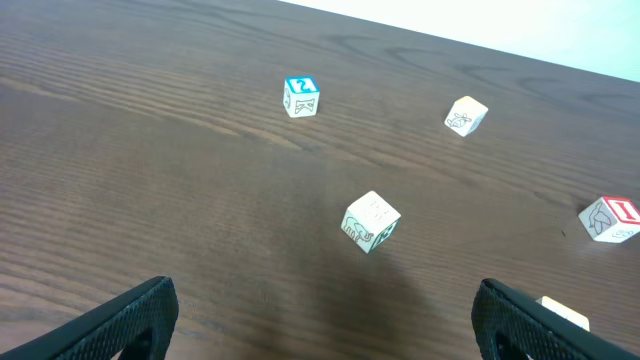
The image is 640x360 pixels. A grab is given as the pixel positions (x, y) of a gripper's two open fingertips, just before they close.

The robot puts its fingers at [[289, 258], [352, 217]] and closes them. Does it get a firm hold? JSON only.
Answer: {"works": false, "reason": "finger_hits_object"}

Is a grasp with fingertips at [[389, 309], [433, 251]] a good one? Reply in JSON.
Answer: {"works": false, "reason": "misses"}

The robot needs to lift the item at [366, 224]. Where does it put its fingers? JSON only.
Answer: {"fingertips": [[343, 207], [391, 251]]}

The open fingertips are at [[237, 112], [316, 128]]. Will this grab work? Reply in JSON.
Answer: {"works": false, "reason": "misses"}

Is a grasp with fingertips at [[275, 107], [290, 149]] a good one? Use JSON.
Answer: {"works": false, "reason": "slips"}

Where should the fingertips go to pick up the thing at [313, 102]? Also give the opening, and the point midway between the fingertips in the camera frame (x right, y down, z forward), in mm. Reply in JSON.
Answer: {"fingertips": [[274, 106], [323, 103]], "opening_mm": 54, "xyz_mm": [-25, -81, 348]}

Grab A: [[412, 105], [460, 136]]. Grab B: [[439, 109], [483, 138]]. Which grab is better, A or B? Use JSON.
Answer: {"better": "B", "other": "misses"}

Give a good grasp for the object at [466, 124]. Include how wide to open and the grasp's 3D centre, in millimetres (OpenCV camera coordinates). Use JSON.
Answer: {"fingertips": [[440, 106], [486, 138]], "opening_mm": 66, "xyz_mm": [163, -68, 377]}

